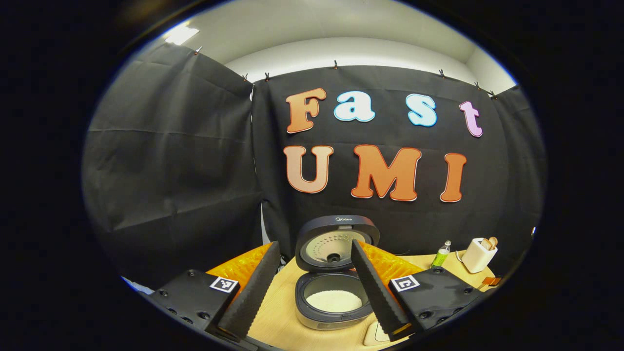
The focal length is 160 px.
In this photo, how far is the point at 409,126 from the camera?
0.69m

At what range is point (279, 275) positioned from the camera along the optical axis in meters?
0.56

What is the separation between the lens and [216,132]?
0.73 metres

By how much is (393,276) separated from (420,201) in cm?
82.7

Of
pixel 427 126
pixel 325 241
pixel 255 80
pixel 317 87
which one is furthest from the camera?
pixel 255 80

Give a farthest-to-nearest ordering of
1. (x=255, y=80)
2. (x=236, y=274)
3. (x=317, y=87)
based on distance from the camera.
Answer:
(x=255, y=80)
(x=317, y=87)
(x=236, y=274)

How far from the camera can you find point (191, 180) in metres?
0.58

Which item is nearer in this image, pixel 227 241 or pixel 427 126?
pixel 427 126

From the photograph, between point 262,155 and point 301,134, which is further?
point 262,155

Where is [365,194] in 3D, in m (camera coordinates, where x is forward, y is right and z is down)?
(0.807, 0.289, 0.100)

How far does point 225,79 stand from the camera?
71.3cm

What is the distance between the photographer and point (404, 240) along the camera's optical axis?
0.73m

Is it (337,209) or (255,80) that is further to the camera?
(255,80)

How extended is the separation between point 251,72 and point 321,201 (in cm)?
138.6

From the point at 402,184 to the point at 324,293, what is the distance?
684 mm

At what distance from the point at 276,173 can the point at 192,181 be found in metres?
0.57

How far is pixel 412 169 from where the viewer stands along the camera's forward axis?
0.70 meters

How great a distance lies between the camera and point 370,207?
80.3cm

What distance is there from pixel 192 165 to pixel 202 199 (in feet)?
0.65

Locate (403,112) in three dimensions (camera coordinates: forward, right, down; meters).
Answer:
(0.693, 0.515, -0.415)

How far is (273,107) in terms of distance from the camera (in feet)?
3.23

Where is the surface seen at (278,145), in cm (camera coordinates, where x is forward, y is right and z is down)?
(102.3, -22.8, -25.2)

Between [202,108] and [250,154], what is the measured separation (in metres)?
0.51
